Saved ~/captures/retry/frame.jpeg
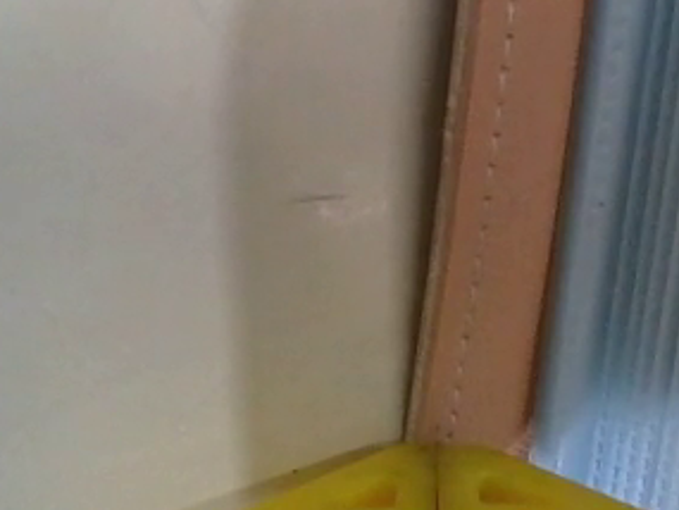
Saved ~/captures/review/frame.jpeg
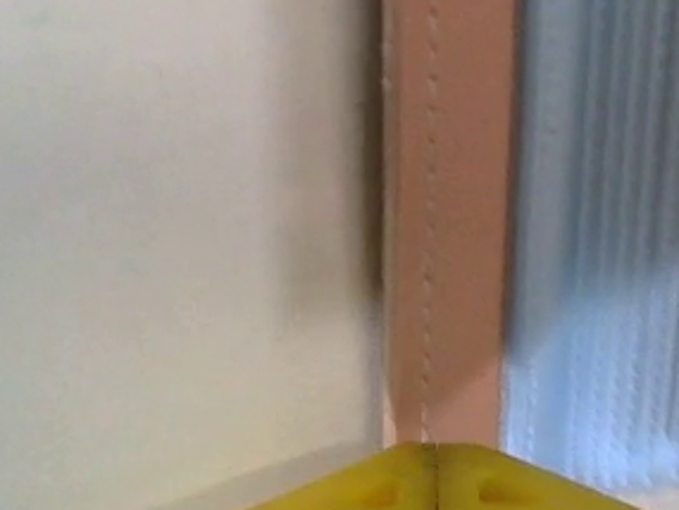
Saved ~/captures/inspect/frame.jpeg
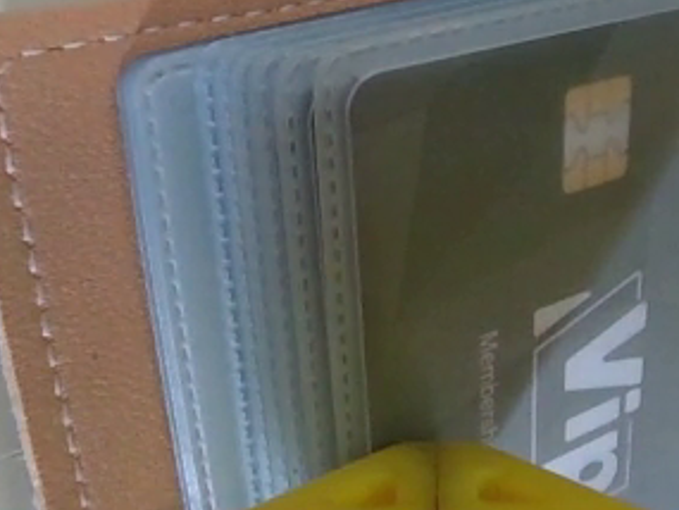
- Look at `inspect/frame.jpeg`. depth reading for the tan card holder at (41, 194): 8.0cm
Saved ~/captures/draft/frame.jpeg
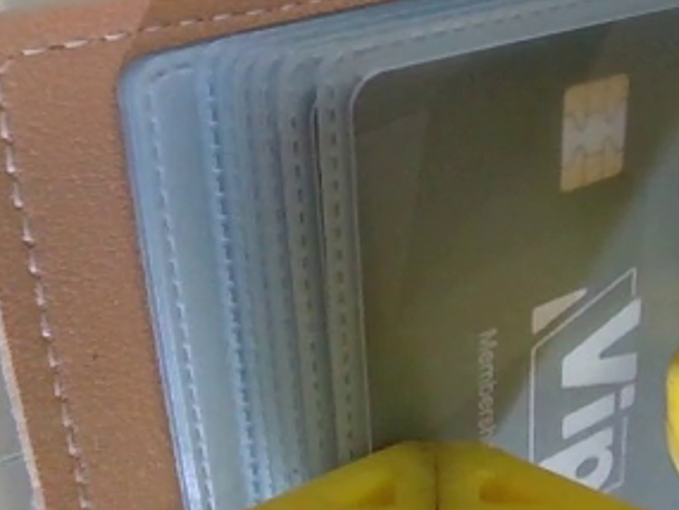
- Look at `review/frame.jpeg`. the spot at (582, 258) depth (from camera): 9.5cm
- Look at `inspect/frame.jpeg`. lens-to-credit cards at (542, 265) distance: 9.3cm
